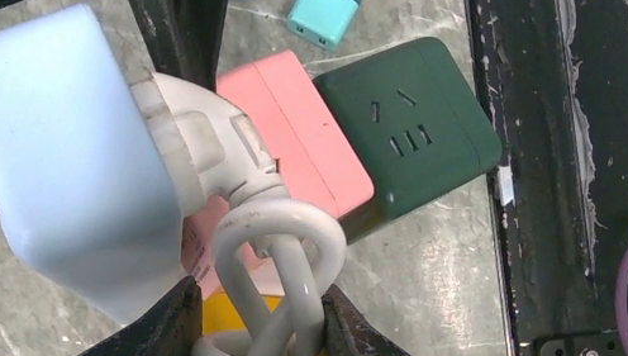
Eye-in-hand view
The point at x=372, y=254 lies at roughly 405 millimetres from the camera.
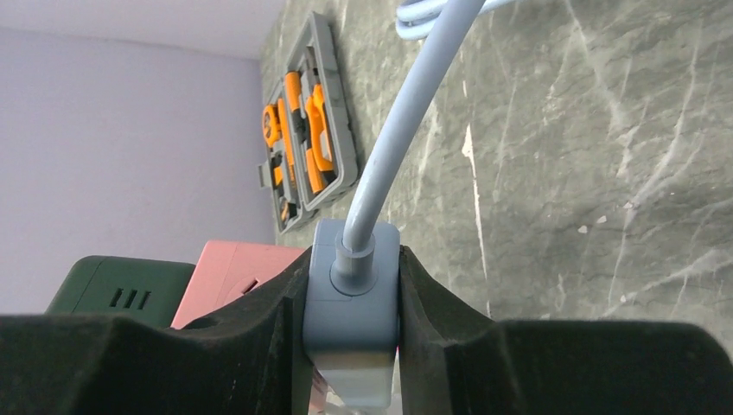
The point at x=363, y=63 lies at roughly 361 millimetres from the camera.
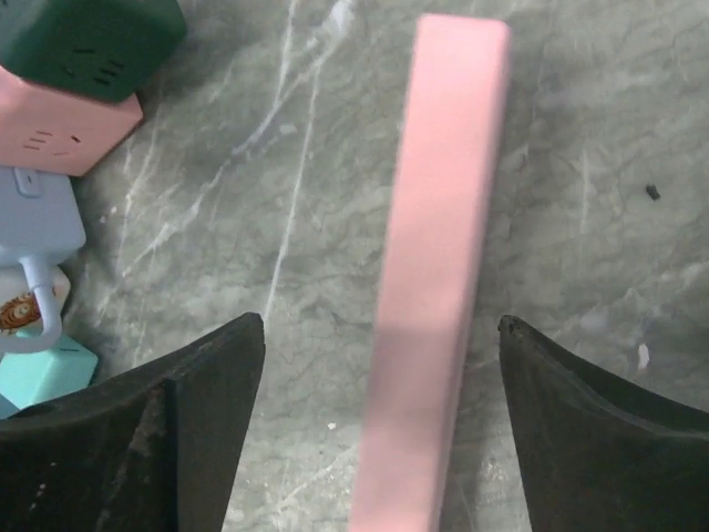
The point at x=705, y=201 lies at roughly 148 millimetres from the camera.
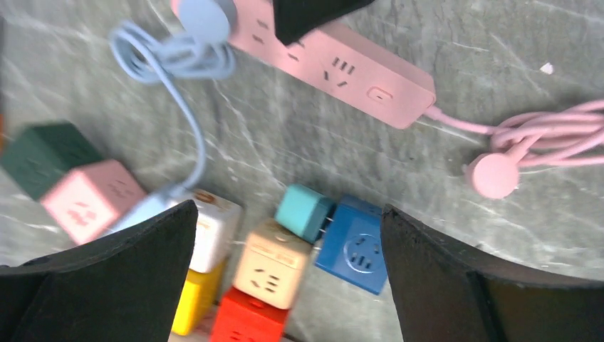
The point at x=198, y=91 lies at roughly 333 millimetres from the camera.
